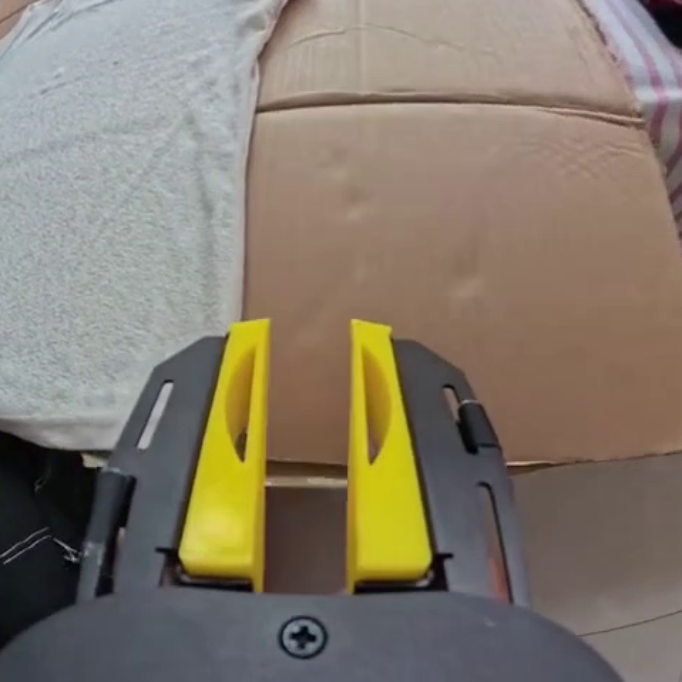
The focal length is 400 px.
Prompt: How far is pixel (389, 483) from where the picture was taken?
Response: approximately 0.074 meters

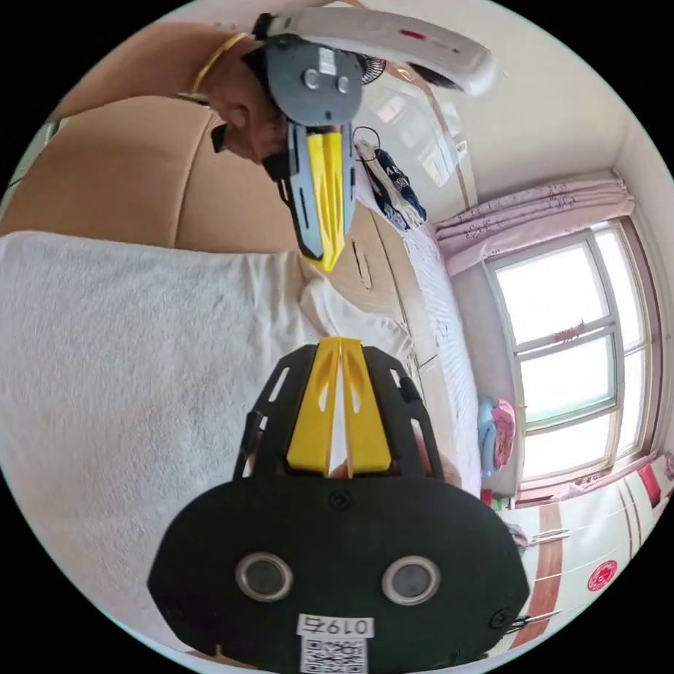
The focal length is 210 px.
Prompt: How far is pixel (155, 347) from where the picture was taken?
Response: approximately 0.138 meters

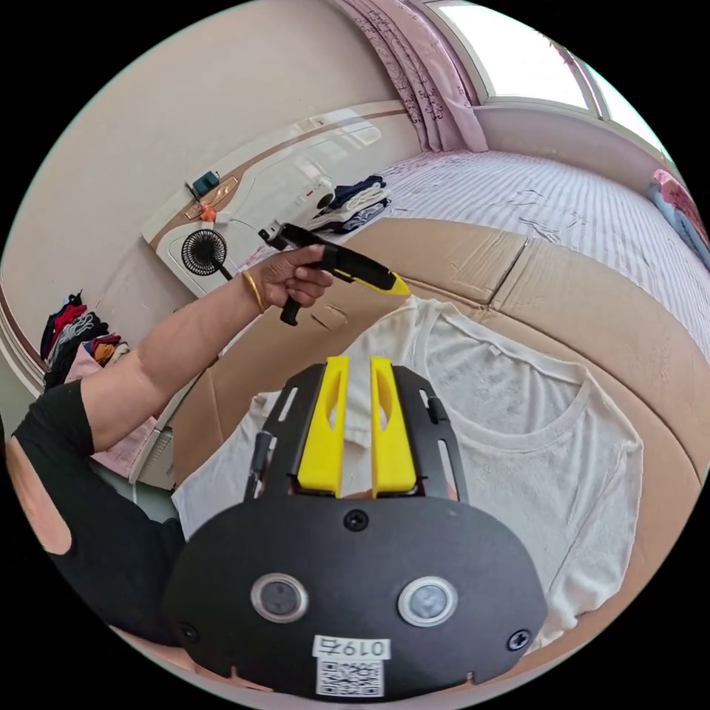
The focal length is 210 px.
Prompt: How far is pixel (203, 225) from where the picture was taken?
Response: approximately 0.856 meters

